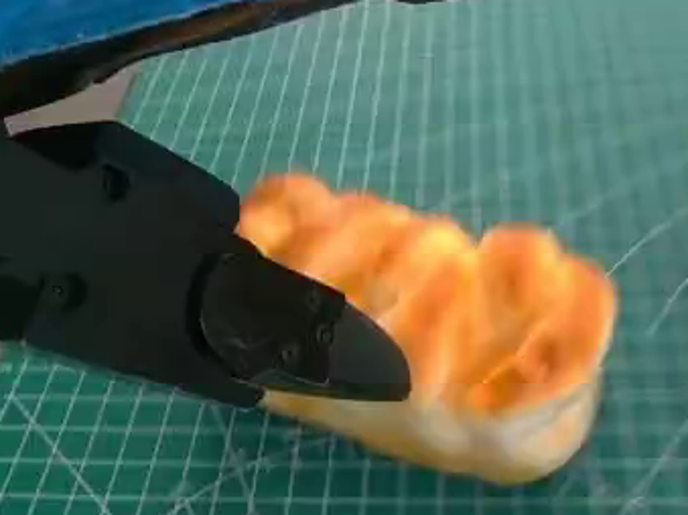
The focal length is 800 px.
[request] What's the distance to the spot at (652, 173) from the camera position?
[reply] 265 mm
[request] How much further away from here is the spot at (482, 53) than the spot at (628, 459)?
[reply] 122 mm
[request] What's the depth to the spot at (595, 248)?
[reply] 247 mm
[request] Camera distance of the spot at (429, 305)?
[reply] 186 mm
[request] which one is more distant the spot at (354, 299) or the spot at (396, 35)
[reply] The spot at (396, 35)
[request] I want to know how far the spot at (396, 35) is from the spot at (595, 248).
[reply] 144 mm
